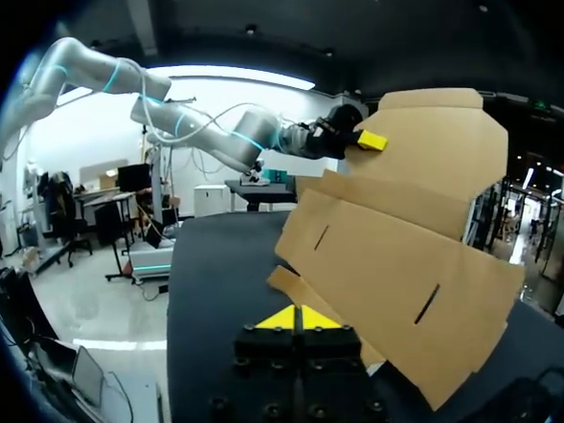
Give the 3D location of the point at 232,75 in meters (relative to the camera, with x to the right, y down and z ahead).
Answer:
(-0.824, -2.174, 2.580)

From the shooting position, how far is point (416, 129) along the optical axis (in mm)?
216

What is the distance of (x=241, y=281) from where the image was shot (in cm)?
33.2

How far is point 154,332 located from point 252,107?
131.7 centimetres

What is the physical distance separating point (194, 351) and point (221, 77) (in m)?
3.590

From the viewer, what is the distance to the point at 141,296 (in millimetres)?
1206

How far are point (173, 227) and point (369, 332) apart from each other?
1989 millimetres

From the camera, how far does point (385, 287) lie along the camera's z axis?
18.7 centimetres

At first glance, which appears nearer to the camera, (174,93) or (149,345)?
(149,345)

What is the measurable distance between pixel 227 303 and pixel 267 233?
338 mm

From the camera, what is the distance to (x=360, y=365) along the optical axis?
55 millimetres

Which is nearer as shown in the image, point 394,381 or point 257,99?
point 394,381

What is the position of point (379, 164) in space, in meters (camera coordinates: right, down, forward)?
(0.138, -0.071, 0.258)

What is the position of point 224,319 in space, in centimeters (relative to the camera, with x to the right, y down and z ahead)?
(-8.1, 14.3, 23.6)

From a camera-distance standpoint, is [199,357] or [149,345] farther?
[149,345]

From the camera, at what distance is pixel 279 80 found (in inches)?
110.64

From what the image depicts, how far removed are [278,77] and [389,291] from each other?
11.158 ft

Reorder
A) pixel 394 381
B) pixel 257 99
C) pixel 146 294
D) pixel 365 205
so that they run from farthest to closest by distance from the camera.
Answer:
pixel 257 99
pixel 146 294
pixel 365 205
pixel 394 381

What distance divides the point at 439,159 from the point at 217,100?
3374 millimetres

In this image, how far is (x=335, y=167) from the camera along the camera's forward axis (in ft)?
11.869

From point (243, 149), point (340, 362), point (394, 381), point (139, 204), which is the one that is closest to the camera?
point (340, 362)

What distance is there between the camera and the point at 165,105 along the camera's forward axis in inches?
16.56

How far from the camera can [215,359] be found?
0.168m
